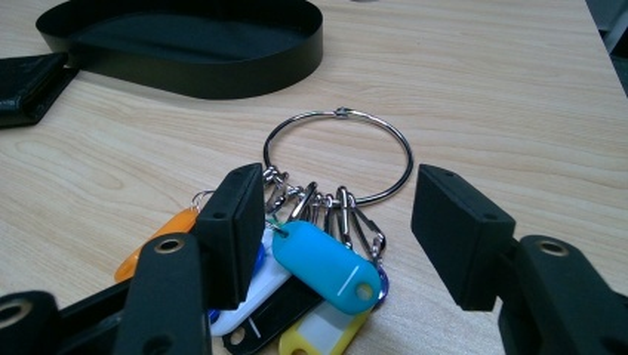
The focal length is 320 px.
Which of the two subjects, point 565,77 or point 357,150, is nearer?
point 357,150

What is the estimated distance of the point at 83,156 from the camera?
207mm

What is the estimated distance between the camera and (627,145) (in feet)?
0.64

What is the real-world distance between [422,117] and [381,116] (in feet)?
0.09

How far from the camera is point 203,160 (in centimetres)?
19.9

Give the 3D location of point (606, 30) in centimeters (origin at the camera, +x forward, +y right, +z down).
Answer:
(127.4, 116.4, -58.5)

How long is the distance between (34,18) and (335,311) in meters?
0.51

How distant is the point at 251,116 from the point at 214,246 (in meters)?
0.17

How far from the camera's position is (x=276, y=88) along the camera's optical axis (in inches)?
9.91

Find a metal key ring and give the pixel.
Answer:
(336, 156)

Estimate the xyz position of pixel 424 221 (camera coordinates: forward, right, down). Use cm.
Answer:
(9.6, 3.3, 1.3)

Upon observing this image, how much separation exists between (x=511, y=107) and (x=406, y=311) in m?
0.18

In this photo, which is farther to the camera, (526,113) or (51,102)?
(51,102)

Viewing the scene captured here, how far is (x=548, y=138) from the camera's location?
0.663 ft

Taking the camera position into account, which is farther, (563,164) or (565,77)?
(565,77)

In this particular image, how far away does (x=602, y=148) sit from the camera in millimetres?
194

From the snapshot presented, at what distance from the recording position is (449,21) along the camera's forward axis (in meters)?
0.34

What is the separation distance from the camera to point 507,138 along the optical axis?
0.20 meters

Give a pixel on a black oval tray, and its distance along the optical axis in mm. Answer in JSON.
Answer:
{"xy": [222, 70], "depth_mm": 229}
